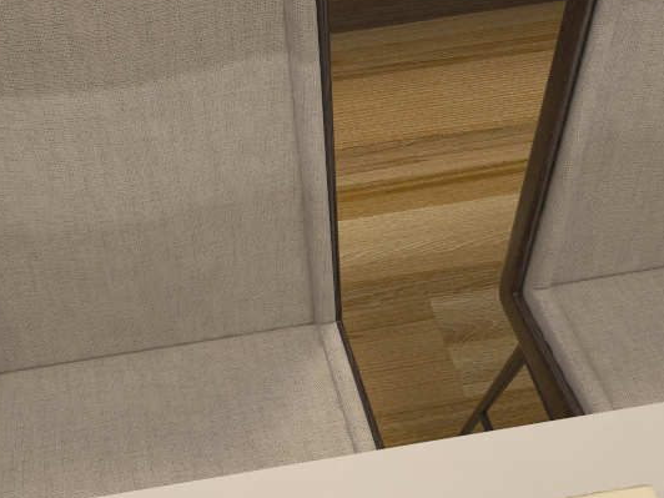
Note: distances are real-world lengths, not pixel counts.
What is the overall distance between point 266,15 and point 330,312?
13.4 inches

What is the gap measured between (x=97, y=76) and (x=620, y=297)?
0.60m

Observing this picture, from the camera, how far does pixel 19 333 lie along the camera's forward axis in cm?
107

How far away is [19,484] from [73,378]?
13 centimetres

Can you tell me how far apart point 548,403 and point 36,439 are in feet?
1.69

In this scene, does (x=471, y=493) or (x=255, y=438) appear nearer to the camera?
(x=471, y=493)

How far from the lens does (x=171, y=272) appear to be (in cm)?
105

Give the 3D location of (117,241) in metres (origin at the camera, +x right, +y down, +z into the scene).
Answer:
(-0.20, -0.01, 1.00)

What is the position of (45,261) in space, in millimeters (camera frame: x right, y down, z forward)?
(-267, 11, 1010)

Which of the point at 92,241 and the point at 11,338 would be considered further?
the point at 11,338

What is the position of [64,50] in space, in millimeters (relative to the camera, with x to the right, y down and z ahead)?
(-214, -160, 874)

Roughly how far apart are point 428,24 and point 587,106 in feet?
4.25

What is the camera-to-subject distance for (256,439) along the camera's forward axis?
1044 millimetres

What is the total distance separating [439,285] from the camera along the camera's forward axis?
1.80 m

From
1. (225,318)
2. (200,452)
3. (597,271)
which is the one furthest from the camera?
(597,271)

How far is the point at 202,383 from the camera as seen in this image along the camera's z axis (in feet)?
3.58

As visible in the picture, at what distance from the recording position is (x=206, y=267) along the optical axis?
106 cm

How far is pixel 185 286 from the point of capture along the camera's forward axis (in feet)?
3.50

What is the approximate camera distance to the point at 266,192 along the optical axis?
103 cm

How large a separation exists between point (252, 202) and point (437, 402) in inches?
28.0

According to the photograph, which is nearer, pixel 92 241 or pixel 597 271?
pixel 92 241

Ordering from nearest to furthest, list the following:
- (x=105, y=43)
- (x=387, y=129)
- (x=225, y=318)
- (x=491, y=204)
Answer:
(x=105, y=43) < (x=225, y=318) < (x=491, y=204) < (x=387, y=129)

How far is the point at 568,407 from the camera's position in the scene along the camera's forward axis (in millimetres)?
1100
